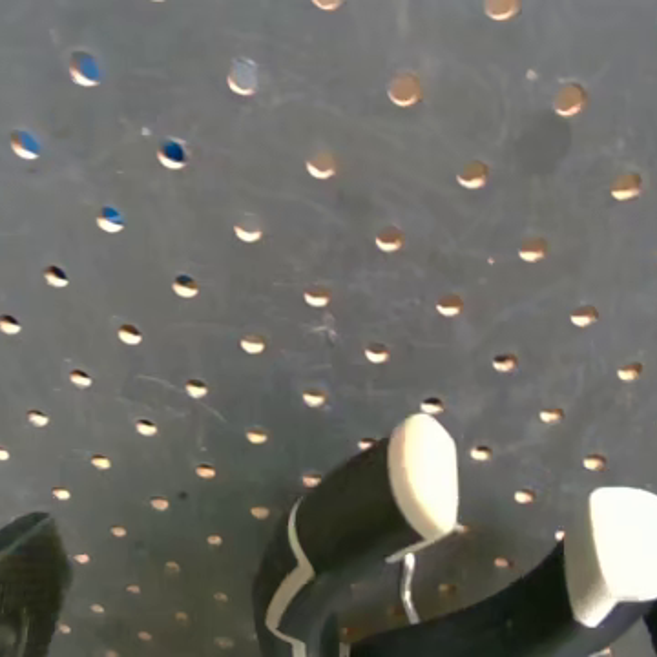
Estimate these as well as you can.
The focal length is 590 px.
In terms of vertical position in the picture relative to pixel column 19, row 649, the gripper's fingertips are further up.
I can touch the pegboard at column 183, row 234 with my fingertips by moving 30 mm to the left, 42 mm up and 33 mm forward.
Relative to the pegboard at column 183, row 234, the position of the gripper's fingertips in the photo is lower.
